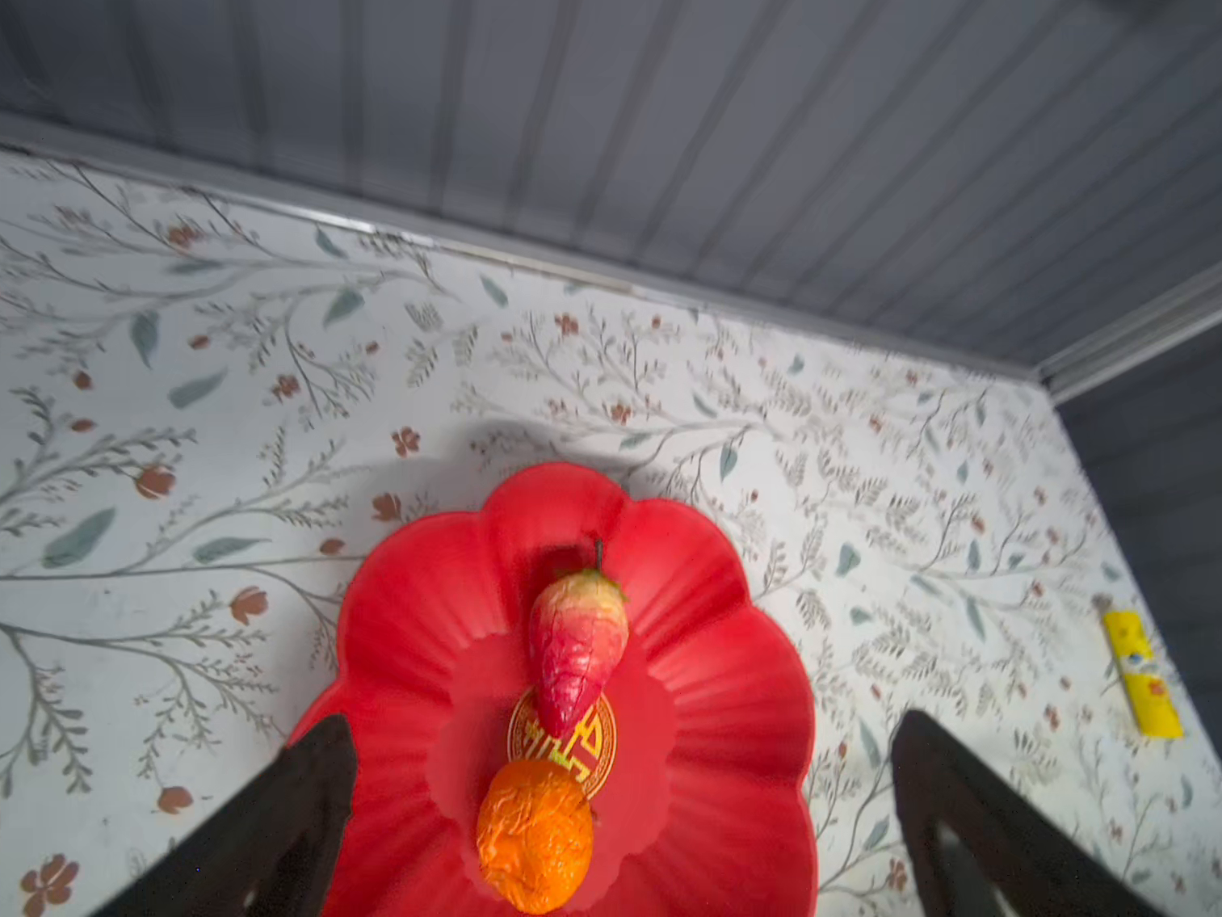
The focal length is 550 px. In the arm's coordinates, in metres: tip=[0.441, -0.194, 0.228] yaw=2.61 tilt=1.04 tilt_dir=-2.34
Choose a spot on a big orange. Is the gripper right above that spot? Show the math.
Big orange: pixel (537, 821)
Where the gripper would land: (452, 765)
Offset right in the picture ≈ 0.031 m
Offset up in the picture ≈ -0.020 m
Picture right, in the arm's axes = (cos(yaw), sin(yaw)) = (cos(2.61), sin(2.61)) = (-0.862, 0.507)
Picture up, in the arm's axes = (-sin(yaw), cos(yaw)) = (-0.507, -0.862)
Move = offset right × picture right + offset up × picture up = 0.031 × (-0.862, 0.507) + (-0.020) × (-0.507, -0.862) = (-0.017, 0.033) m
New position = tip + move = (0.441, -0.194) + (-0.017, 0.033) = (0.424, -0.161) m
Length of the move = √((-0.017)² + 0.033²) = 0.037 m
Lined up (within 0.02 m)? 0.037 ≥ 0.02, so no
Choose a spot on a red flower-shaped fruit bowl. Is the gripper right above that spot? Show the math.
Red flower-shaped fruit bowl: pixel (694, 757)
Where the gripper would land: (452, 765)
Offset right in the picture ≈ 0.130 m
Offset up in the picture ≈ 0.003 m
Picture right, in the arm's axes = (cos(yaw), sin(yaw)) = (cos(2.61), sin(2.61)) = (-0.862, 0.507)
Picture up, in the arm's axes = (-sin(yaw), cos(yaw)) = (-0.507, -0.862)
Move = offset right × picture right + offset up × picture up = 0.130 × (-0.862, 0.507) + 0.003 × (-0.507, -0.862) = (-0.114, 0.063) m
New position = tip + move = (0.441, -0.194) + (-0.114, 0.063) = (0.327, -0.131) m
Length of the move = √((-0.114)² + 0.063²) = 0.130 m
Lined up (within 0.02 m)? 0.130 ≥ 0.02, so no
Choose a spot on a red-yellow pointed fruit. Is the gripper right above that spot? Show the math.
Red-yellow pointed fruit: pixel (581, 608)
Where the gripper would land: (452, 765)
Offset right in the picture ≈ 0.047 m
Offset up in the picture ≈ 0.062 m
Picture right, in the arm's axes = (cos(yaw), sin(yaw)) = (cos(2.61), sin(2.61)) = (-0.862, 0.507)
Picture up, in the arm's axes = (-sin(yaw), cos(yaw)) = (-0.507, -0.862)
Move = offset right × picture right + offset up × picture up = 0.047 × (-0.862, 0.507) + 0.062 × (-0.507, -0.862) = (-0.072, -0.030) m
New position = tip + move = (0.441, -0.194) + (-0.072, -0.030) = (0.369, -0.224) m
Length of the move = √((-0.072)² + (-0.030)²) = 0.078 m
Lined up (within 0.02 m)? 0.078 ≥ 0.02, so no
